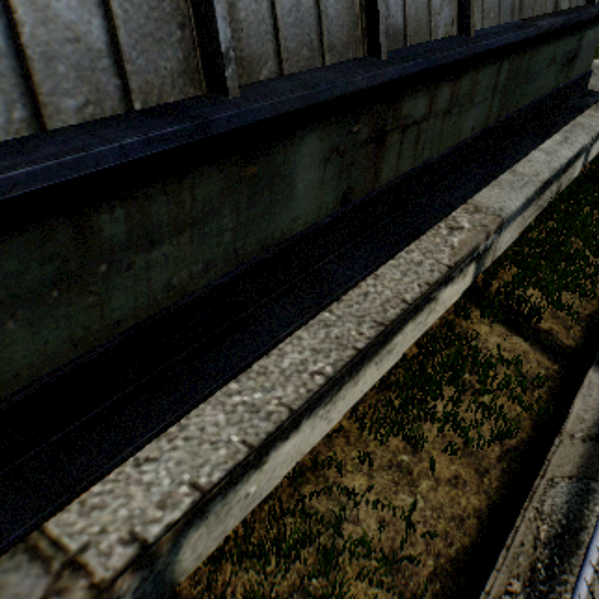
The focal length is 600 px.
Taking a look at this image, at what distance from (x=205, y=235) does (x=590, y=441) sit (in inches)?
114

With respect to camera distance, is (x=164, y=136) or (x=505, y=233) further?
(x=505, y=233)

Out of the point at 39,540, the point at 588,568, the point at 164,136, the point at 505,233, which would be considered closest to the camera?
the point at 164,136

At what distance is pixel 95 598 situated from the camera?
8.69 ft

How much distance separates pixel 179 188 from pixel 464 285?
2993mm

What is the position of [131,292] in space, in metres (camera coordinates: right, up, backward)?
(-0.82, 0.05, -3.21)

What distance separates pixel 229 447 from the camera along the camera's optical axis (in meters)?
3.22

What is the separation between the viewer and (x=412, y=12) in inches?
168

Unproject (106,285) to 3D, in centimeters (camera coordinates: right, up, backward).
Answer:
(-90, 8, -306)

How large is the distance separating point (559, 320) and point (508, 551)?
2.64m

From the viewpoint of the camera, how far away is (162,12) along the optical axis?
2716mm

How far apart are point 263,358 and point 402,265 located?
4.97ft

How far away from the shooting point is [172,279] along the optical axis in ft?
11.2

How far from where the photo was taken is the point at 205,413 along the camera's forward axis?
3393mm

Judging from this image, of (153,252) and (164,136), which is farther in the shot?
(153,252)

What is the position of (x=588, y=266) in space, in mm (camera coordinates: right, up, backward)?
(3153, 353, -6055)

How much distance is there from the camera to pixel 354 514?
371cm

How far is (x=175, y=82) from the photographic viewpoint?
9.40 ft

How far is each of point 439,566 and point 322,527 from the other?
706 mm

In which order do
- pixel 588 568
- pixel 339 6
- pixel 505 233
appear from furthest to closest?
pixel 505 233 > pixel 339 6 > pixel 588 568

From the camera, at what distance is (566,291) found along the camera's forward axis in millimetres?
5687

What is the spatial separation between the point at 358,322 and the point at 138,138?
80.7 inches

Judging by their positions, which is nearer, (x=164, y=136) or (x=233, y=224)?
(x=164, y=136)
